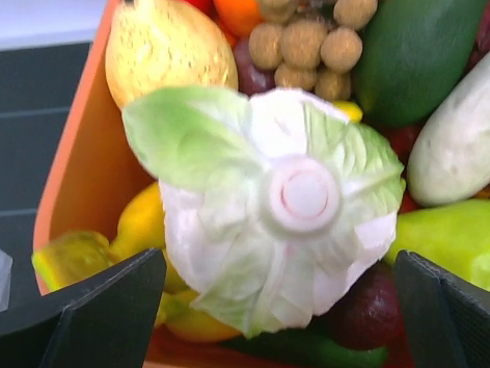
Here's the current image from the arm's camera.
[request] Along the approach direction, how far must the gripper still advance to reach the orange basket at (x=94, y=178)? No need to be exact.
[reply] About 8 centimetres.
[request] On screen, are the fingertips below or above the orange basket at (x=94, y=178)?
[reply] Below.
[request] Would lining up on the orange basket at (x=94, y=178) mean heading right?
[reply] No.
